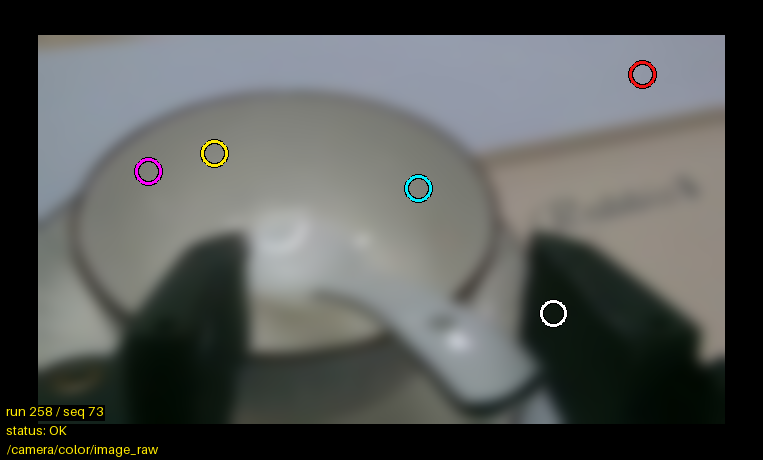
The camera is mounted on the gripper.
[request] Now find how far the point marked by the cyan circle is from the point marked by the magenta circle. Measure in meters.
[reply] 0.088
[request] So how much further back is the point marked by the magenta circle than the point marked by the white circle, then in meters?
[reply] 0.078
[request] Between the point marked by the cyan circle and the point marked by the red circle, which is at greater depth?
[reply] point marked by the red circle
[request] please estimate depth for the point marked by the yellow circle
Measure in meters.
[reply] 0.187
